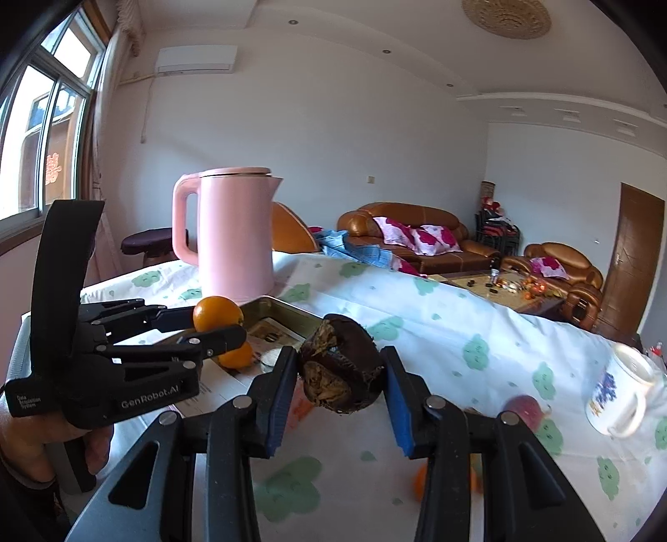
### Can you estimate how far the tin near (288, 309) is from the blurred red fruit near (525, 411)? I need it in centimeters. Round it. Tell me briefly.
About 31 centimeters.

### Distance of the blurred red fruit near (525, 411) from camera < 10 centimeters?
No

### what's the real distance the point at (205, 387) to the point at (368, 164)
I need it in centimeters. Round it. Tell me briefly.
roughly 300 centimeters

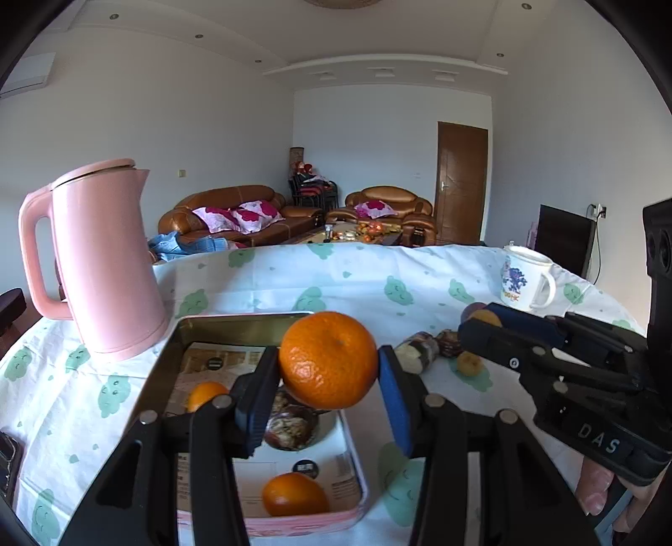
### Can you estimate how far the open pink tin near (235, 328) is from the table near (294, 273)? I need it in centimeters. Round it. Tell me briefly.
About 16 centimeters.

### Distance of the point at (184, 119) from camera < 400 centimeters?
Yes

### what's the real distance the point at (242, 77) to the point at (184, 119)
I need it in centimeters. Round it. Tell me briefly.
roughly 132 centimeters

